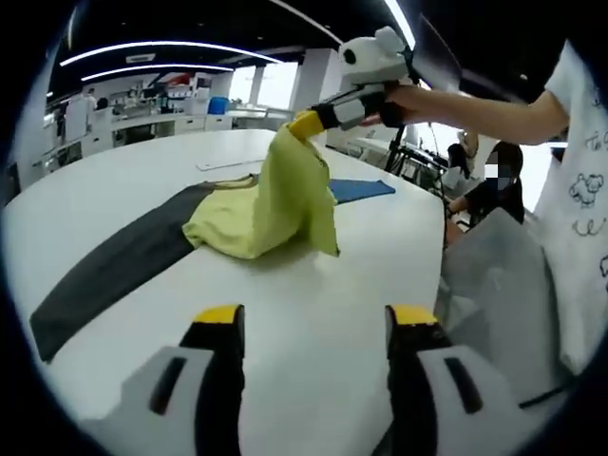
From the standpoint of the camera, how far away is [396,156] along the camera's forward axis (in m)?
1.061

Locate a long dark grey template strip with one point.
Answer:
(104,275)

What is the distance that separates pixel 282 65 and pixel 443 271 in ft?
22.536

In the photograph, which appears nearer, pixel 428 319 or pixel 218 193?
pixel 428 319

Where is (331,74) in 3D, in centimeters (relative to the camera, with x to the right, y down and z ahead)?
(43.0, -342.4, 367.0)

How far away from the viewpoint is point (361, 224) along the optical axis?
39.4 centimetres

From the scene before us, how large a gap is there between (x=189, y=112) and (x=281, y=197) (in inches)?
104.13

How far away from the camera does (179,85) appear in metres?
4.477

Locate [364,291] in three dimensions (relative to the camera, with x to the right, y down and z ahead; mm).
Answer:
(68, 88, 244)

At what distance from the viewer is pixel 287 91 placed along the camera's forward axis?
198.09 inches

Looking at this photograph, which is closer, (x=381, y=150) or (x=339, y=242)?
(x=339, y=242)

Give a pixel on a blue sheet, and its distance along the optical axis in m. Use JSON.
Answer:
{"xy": [357, 190], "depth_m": 0.556}

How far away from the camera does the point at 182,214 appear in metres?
0.285

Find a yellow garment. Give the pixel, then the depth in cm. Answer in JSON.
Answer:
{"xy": [275, 204], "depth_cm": 22.9}

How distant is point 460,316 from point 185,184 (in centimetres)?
57.8

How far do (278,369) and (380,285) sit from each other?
0.176 meters

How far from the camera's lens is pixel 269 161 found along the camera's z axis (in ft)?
0.711

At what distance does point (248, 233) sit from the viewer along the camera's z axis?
0.267 metres

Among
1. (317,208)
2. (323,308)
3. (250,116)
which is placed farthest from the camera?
(250,116)

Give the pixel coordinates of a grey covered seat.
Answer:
(494, 275)

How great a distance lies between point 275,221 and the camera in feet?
0.769

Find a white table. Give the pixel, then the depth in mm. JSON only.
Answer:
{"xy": [313, 275], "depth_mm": 250}

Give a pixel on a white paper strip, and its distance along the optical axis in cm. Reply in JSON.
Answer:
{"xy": [228, 163], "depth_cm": 53.4}
